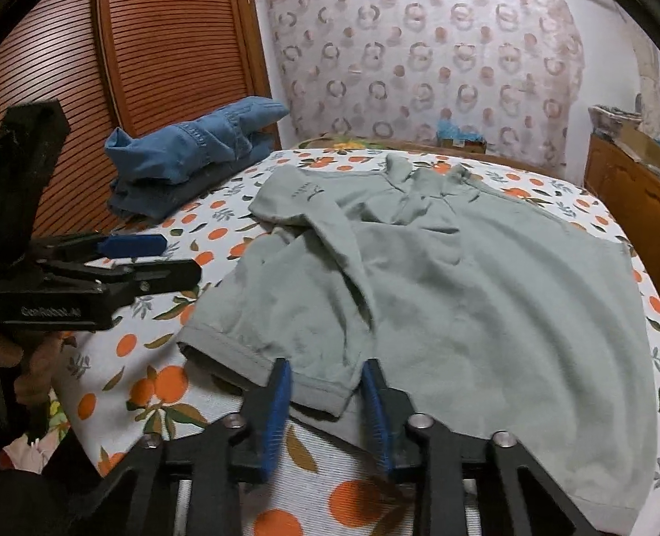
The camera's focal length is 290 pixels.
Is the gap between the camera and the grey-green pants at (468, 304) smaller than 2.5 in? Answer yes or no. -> no
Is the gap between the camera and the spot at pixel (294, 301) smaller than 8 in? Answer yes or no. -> yes
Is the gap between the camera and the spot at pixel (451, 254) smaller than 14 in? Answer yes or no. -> yes
